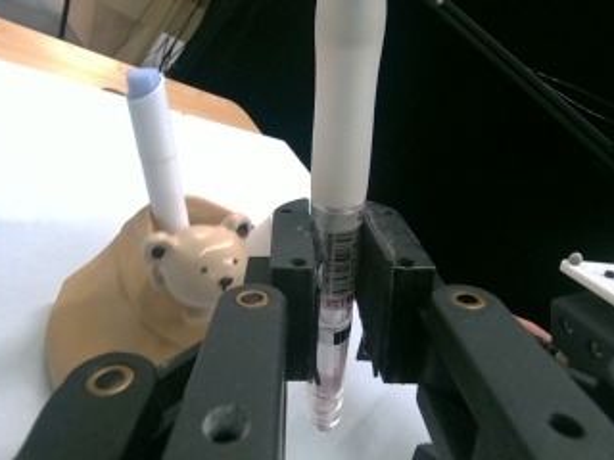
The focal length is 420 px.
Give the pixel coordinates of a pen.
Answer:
(346,123)

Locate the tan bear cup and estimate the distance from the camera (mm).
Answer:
(123,288), 144 mm

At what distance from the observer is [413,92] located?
1151mm

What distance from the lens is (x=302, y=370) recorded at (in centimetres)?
8.6

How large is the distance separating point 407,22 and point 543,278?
29.65 inches

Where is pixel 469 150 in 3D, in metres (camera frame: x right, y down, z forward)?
(0.420, -0.207, 1.100)

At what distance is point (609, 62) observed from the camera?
0.999 m

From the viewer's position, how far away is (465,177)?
1112 mm

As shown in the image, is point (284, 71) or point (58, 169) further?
point (284, 71)

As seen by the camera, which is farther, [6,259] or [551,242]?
[551,242]

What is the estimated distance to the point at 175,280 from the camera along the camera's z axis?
12.4cm

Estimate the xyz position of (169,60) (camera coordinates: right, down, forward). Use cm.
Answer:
(-56.0, -69.2, 167.0)

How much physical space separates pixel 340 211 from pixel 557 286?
44.36 inches

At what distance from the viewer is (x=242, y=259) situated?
131mm

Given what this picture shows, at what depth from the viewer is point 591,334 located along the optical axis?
201 millimetres

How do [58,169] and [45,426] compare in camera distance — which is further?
[58,169]

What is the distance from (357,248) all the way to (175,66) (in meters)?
1.605

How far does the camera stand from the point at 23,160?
0.231m

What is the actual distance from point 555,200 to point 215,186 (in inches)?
37.07

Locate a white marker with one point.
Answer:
[156, 152]
